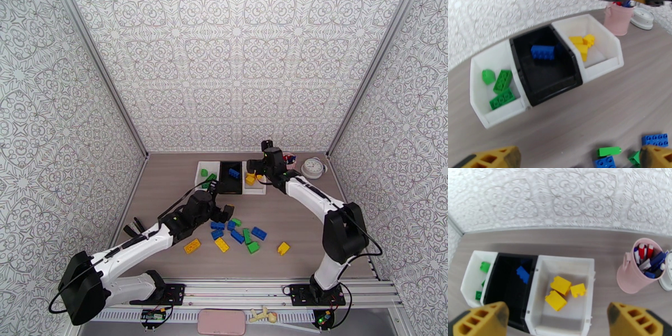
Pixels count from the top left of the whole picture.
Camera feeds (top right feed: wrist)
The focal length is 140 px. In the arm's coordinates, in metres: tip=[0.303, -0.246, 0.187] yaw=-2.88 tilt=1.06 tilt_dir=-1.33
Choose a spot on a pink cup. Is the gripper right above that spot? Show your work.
Pink cup: at (618, 17)
Spot straight below the gripper: (574, 163)
Error right in the picture ~ 0.130 m
Error up in the picture ~ 0.385 m
Picture right, in the arm's axes = (cos(yaw), sin(yaw)) = (cos(-2.88), sin(-2.88)) = (-0.966, -0.259)
Picture up, in the arm's axes = (-sin(yaw), cos(yaw)) = (0.259, -0.966)
Move = error right * picture right + error up * picture up = 0.130 * (-0.966, -0.259) + 0.385 * (0.259, -0.966) = (-0.026, -0.406) m
Target = tip + move = (0.303, -0.246) + (-0.026, -0.406) = (0.277, -0.652) m
Length of the move = sqrt((-0.026)**2 + (-0.406)**2) = 0.407 m
Lined up (within 0.02 m)? 0.407 >= 0.02, so no
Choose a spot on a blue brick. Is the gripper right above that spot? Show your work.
Blue brick: at (543, 52)
Spot straight below the gripper: (574, 163)
Error right in the picture ~ -0.087 m
Error up in the picture ~ 0.259 m
Picture right, in the arm's axes = (cos(yaw), sin(yaw)) = (cos(-2.88), sin(-2.88)) = (-0.966, -0.259)
Picture up, in the arm's axes = (-sin(yaw), cos(yaw)) = (0.259, -0.966)
Move = error right * picture right + error up * picture up = -0.087 * (-0.966, -0.259) + 0.259 * (0.259, -0.966) = (0.151, -0.228) m
Target = tip + move = (0.303, -0.246) + (0.151, -0.228) = (0.454, -0.474) m
Length of the move = sqrt(0.151**2 + (-0.228)**2) = 0.273 m
Lined up (within 0.02 m)? 0.273 >= 0.02, so no
